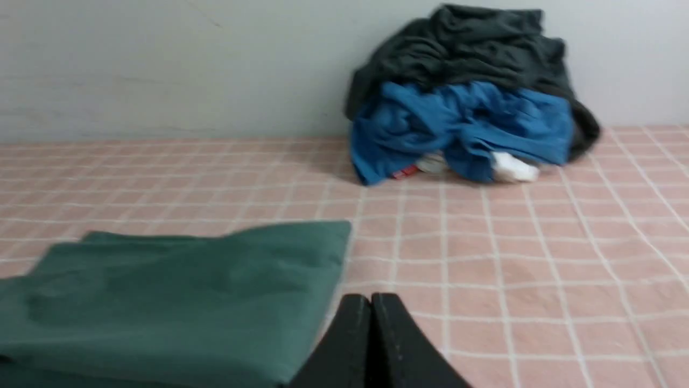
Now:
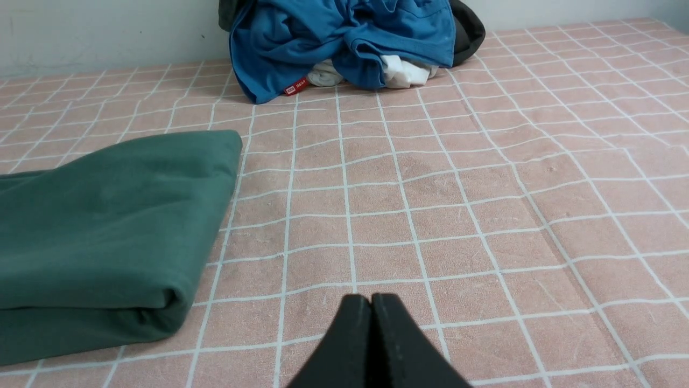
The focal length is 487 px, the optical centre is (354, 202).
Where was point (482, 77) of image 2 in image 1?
[594, 178]
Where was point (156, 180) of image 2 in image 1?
[277, 265]
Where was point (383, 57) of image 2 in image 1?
[493, 154]
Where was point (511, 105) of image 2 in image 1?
[622, 214]
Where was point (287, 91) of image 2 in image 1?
[396, 176]
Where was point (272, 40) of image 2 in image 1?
[390, 131]
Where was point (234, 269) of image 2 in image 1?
hidden
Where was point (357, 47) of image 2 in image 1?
[469, 144]
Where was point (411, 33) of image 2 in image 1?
[525, 132]
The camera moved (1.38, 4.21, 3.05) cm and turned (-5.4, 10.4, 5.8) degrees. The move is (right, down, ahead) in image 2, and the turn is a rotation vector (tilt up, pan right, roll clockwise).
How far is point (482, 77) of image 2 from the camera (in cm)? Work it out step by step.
In image 1: (594, 178)
Lens distortion: small
Corrected for the turn = (594, 178) rotated by (5.4, -10.4, -5.8) degrees = (489, 116)
Shift in y = 116 - 77 = 39 px
Pixels from centre = 116 - 202 = -86 px
Depth = (focal length * move down - pixels from centre * move ahead) / shift = (487 * 4.21 - (-86) * 3.05) / 39 = (2050.27 - (-262.3)) / 39 = 2312.57 / 39 = 59.3 cm
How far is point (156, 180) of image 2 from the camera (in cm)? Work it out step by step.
In image 1: (277, 265)
Lens distortion: small
Corrected for the turn = (277, 265) rotated by (5.4, -10.4, -5.8) degrees = (189, 233)
Shift in y = 233 - 180 = 53 px
Pixels from centre = 233 - 202 = 31 px
Depth = (focal length * move down - pixels from centre * move ahead) / shift = (487 * 4.21 - 31 * 3.05) / 53 = (2050.27 - 94.55) / 53 = 1955.72 / 53 = 36.9 cm
